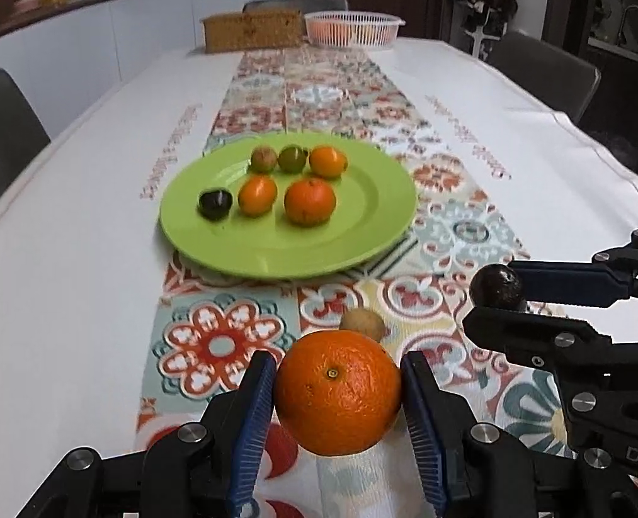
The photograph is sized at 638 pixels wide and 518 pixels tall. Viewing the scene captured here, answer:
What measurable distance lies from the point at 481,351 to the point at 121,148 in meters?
0.48

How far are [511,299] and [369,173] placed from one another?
0.770ft

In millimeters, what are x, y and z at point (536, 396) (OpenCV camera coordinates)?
(130, 83, 195)

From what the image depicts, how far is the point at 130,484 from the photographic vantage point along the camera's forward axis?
65 millimetres

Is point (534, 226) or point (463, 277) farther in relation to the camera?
point (534, 226)

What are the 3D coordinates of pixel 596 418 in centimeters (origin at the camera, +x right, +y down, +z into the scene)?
(7.2, 4.2, 7.5)

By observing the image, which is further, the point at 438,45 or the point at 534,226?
the point at 438,45

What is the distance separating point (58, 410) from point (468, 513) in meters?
0.24

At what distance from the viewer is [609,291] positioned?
12.1 cm

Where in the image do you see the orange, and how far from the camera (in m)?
(339,393), 0.099 m

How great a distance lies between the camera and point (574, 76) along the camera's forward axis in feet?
1.81

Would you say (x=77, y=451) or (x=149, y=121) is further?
(x=149, y=121)

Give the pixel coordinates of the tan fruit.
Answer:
(364, 323)

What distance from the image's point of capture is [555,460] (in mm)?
66

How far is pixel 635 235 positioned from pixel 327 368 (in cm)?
14.7

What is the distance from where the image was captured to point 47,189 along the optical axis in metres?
0.39

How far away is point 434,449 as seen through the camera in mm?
74

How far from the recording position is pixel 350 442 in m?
0.10

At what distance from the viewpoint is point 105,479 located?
0.07 meters
